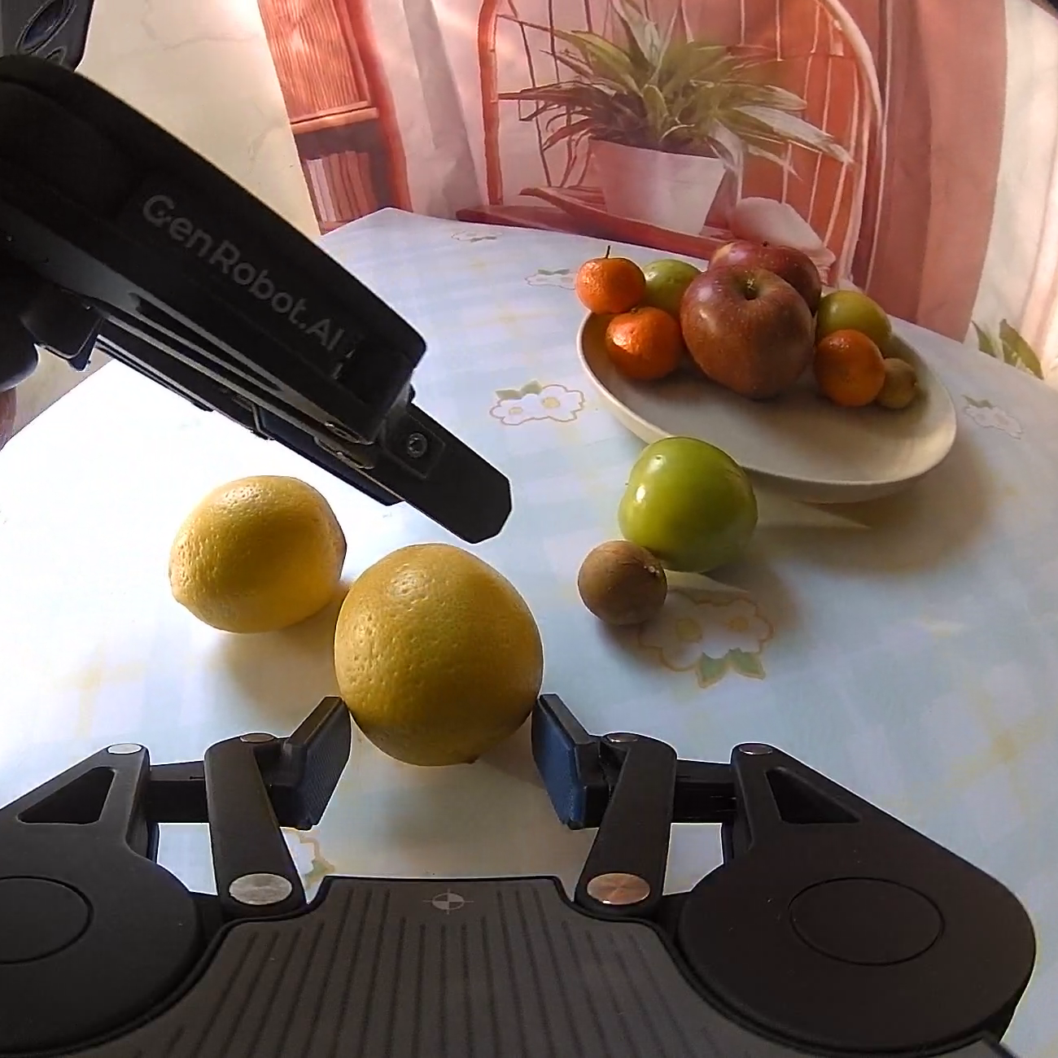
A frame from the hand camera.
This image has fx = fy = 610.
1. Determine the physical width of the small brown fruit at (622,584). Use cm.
That'd be about 3.0 cm.
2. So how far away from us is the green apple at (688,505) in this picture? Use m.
0.181 m or so.
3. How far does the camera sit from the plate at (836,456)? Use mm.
It's 228 mm away.
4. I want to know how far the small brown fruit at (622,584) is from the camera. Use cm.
Looks like 18.2 cm.
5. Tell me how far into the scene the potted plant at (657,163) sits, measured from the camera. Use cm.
46.2 cm from the camera.
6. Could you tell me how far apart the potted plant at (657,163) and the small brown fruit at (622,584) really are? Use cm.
approx 50.4 cm
